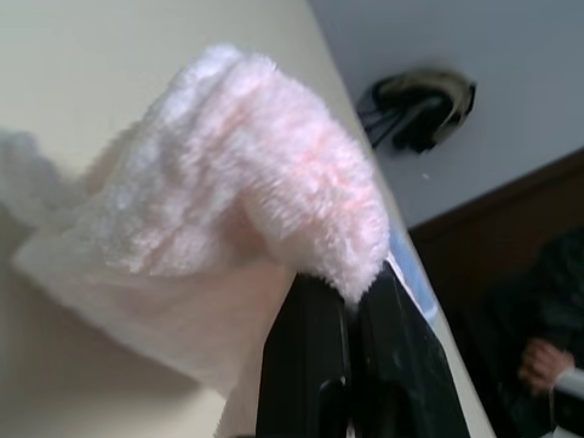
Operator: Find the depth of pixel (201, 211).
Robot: 10.6 centimeters
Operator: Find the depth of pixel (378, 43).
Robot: 152.1 centimeters
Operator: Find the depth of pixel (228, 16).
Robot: 55.4 centimeters
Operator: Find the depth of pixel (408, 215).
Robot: 181.1 centimeters
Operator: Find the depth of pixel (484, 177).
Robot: 166.4 centimeters
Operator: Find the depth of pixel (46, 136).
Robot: 23.1 centimeters
